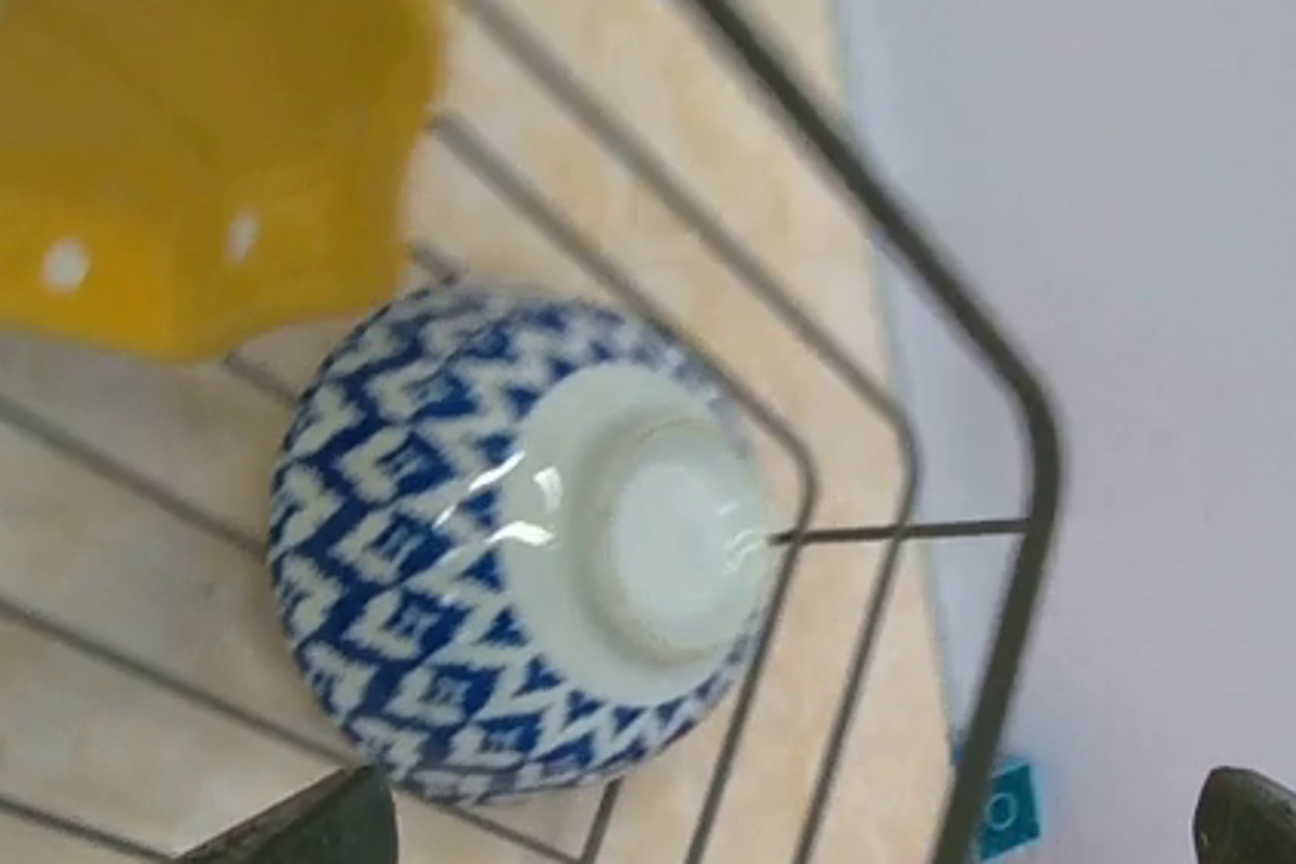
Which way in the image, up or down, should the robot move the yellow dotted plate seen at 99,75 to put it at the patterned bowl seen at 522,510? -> down
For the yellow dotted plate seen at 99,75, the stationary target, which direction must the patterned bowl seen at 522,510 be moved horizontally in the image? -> left
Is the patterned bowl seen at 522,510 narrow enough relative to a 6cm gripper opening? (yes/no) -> no
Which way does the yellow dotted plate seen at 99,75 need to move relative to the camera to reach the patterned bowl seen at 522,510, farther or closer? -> farther
